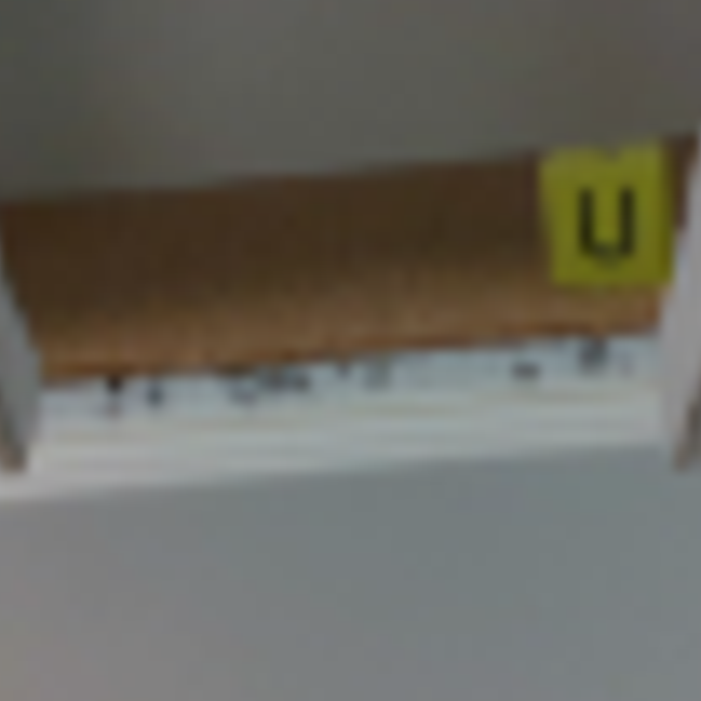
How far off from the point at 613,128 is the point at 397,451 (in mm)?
356

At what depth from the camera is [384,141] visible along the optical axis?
0.653m

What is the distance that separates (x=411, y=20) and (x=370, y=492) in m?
0.361

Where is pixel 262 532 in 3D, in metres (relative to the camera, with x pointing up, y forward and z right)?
(-0.042, 0.326, -0.020)

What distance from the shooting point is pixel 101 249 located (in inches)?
20.39

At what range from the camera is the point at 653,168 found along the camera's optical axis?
378 millimetres

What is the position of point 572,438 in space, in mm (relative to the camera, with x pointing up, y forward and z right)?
(-20, 321, 51)

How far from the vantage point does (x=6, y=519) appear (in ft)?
1.081

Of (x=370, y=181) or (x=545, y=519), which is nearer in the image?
(x=545, y=519)

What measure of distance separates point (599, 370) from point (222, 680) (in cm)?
12.2

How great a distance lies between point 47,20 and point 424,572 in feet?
1.340

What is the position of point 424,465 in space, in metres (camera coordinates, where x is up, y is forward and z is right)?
(-0.026, 0.322, 0.017)

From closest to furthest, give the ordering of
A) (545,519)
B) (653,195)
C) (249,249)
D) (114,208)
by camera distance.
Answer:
(545,519) < (653,195) < (249,249) < (114,208)

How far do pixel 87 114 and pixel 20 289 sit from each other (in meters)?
0.211

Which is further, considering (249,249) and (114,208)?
(114,208)

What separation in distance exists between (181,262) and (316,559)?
0.604ft

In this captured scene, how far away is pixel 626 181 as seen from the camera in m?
0.381

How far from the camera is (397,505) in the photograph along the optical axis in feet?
1.060

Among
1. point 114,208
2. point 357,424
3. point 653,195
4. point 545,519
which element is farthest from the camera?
point 114,208

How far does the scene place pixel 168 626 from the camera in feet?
1.077

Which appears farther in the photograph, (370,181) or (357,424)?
(370,181)

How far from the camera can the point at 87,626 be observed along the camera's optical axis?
0.329 meters

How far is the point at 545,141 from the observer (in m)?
0.646
